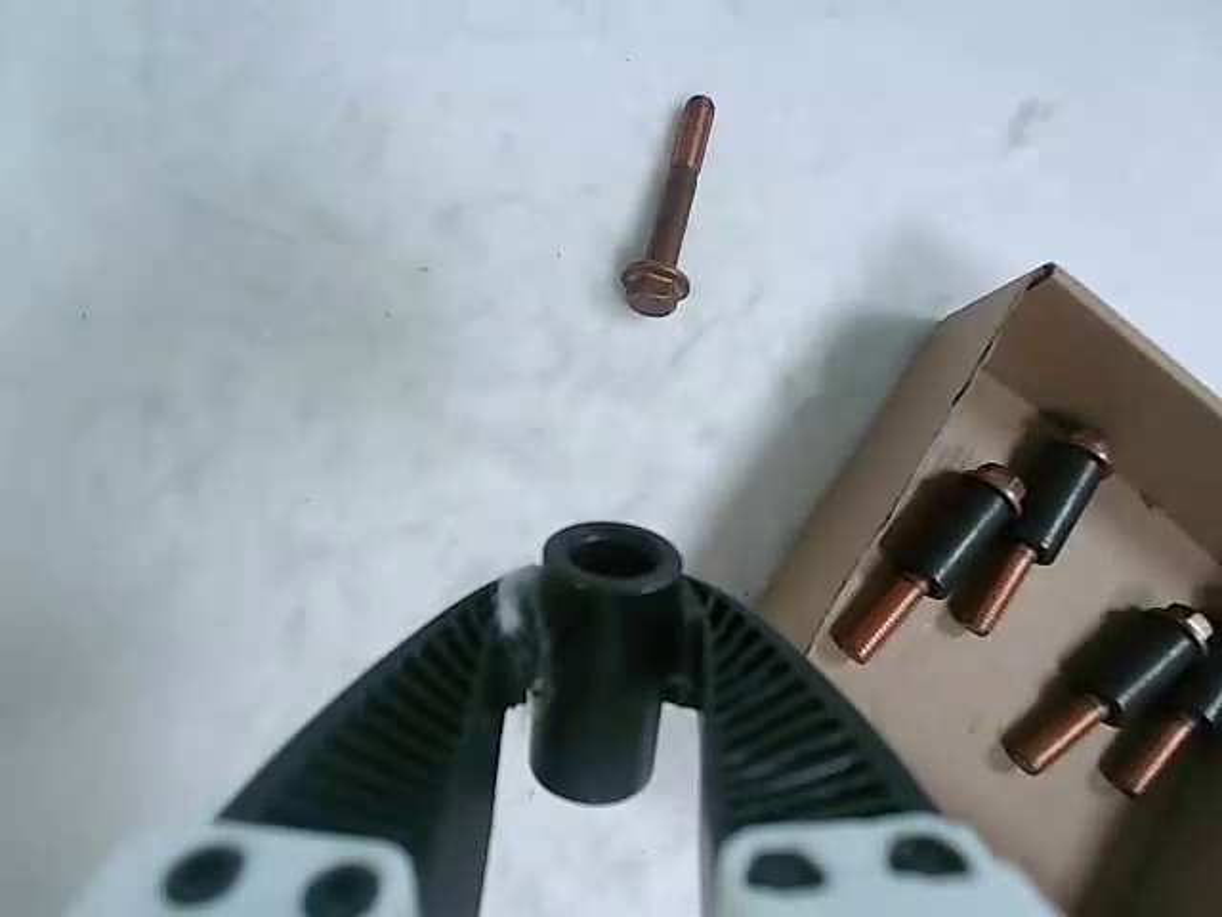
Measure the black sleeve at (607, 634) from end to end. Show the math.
Real size ≈ 4.1 cm
Edge pixels: (607, 522), (607, 803)
Size in the image = 803 − 522 = 281 px
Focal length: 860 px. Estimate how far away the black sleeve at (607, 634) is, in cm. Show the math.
Depth = focal length × real size / size in the image = 860 × 4.1 / 281 = 12.5 cm
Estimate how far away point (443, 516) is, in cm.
24.1
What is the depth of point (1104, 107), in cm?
32.9
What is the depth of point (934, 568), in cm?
24.7
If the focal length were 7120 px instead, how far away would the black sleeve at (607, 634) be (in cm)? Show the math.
Depth = focal length × real size / size in the image = 7120 × 4.1 / 281 = 103.9 cm
